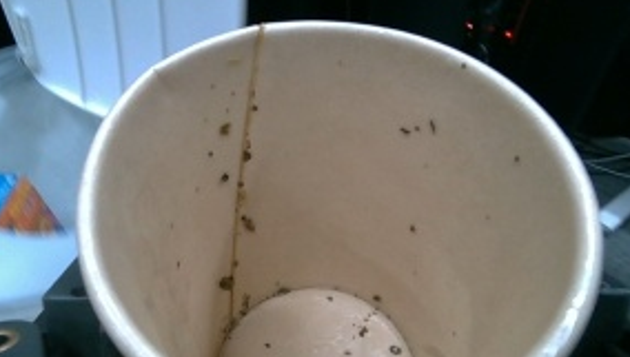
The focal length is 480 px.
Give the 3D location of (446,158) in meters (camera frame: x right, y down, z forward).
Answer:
(0.023, -0.003, 0.087)

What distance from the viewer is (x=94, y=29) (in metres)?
0.273

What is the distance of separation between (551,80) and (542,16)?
242 millimetres

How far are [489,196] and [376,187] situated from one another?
0.023m

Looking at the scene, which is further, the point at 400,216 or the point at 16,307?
the point at 16,307

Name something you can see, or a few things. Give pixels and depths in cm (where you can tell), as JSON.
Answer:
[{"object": "cup", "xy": [336, 236]}, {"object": "colourful wrapper", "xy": [7, 202], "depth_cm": 27.6}]

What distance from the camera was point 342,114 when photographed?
91mm

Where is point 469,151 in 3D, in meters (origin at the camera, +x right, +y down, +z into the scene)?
(0.025, -0.004, 0.083)

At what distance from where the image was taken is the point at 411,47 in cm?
8.2

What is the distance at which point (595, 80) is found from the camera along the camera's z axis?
58.92 inches

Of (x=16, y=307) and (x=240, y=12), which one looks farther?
(x=240, y=12)

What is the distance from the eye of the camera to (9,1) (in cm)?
28.6

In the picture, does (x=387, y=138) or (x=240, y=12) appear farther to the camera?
(x=240, y=12)

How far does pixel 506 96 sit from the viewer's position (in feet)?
0.249

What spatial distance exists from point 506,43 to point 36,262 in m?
2.071

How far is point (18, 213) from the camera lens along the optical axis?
281 millimetres

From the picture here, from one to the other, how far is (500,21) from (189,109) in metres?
2.043

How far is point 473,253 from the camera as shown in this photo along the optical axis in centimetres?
8.6
